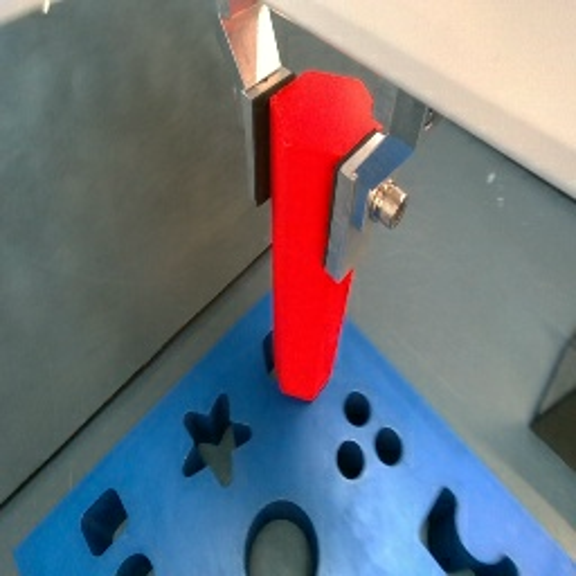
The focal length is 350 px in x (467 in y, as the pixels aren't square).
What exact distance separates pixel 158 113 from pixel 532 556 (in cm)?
33.4

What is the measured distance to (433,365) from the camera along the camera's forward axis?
30.5 centimetres

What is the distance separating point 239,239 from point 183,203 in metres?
0.063

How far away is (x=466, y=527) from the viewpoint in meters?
0.205

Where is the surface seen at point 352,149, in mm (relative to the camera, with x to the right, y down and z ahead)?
(23, -34, 113)

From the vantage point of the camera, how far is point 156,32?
26.4 centimetres

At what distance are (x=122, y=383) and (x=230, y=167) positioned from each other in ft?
0.559

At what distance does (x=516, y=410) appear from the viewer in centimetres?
28.8

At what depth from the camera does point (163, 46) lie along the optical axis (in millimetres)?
269

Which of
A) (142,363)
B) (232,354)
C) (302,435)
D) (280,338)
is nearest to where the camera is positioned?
(280,338)

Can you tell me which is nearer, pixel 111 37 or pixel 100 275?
pixel 111 37

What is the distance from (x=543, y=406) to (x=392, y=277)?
0.479ft

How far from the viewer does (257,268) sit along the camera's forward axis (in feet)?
1.138

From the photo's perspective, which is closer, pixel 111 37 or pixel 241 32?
pixel 241 32

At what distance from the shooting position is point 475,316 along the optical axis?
1.076ft

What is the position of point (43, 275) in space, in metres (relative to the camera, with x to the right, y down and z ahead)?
(-0.167, -0.008, 0.245)

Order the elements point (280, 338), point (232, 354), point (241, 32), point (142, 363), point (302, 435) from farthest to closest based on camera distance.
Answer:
point (142, 363)
point (232, 354)
point (302, 435)
point (280, 338)
point (241, 32)

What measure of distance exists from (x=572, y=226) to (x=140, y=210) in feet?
1.456

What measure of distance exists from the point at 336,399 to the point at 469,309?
173 millimetres

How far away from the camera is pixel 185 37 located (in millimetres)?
279

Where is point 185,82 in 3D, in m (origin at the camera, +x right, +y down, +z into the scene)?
(-0.078, -0.128, 0.287)

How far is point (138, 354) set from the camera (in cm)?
29.3
